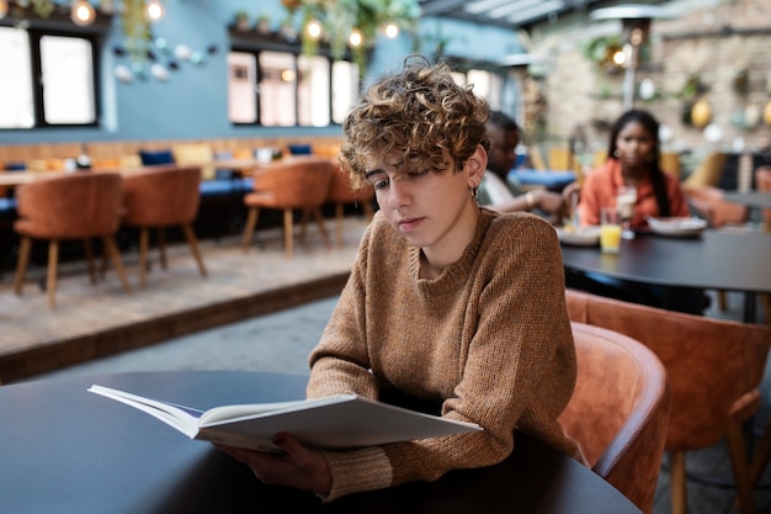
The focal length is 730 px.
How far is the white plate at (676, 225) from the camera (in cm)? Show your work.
Edges: (647, 226), (706, 226)
Actual size ≈ 23.5 cm
Apparent size = 706 - 647 = 59 px
Depth = focal length · actual size / apparent size = 730 · 23.5 / 59 = 290.8 cm
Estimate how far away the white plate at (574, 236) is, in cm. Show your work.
Edges: (558, 237), (599, 236)
Actual size ≈ 15.1 cm
Apparent size = √((599 - 558)² + (237 - 236)²) = 41 px
Depth = focal length · actual size / apparent size = 730 · 15.1 / 41 = 268.9 cm
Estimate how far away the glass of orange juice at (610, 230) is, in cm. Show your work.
Edges: (610, 208), (610, 253)
Actual size ≈ 16.1 cm
Apparent size = 253 - 208 = 45 px
Depth = focal length · actual size / apparent size = 730 · 16.1 / 45 = 261.2 cm
